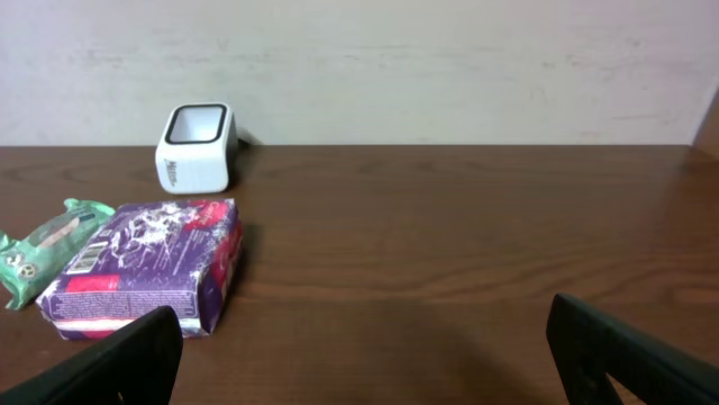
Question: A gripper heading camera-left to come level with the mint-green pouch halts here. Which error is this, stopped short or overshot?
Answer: Stopped short.

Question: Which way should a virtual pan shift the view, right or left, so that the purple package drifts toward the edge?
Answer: Right.

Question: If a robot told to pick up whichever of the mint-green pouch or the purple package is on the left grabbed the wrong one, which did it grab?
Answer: The purple package.

